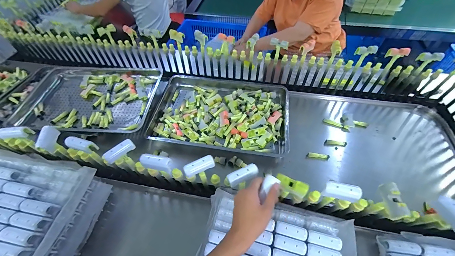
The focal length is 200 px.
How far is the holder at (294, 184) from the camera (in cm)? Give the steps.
Edges: (276, 177), (308, 189)
True span ≈ 8.1 cm
Span in the image = √((308 - 276)² + (189 - 177)²) = 34 px
Depth = focal length · true span / span in the image = 200 · 8.1 / 34 = 47.6 cm
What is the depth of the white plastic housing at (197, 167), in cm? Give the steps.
Edges: (184, 172), (213, 159)
True span ≈ 8.1 cm
Span in the image = √((213 - 184)² + (172 - 159)²) = 32 px
Depth = focal length · true span / span in the image = 200 · 8.1 / 32 = 50.6 cm
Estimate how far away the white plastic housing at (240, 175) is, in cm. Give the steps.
Edges: (227, 182), (257, 167)
True span ≈ 8.3 cm
Span in the image = √((257 - 227)² + (182 - 167)²) = 34 px
Depth = focal length · true span / span in the image = 200 · 8.3 / 34 = 48.8 cm
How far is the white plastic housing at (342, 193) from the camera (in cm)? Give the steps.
Edges: (324, 188), (361, 195)
True span ≈ 8.7 cm
Span in the image = √((361 - 324)² + (195 - 188)²) = 38 px
Depth = focal length · true span / span in the image = 200 · 8.7 / 38 = 45.8 cm
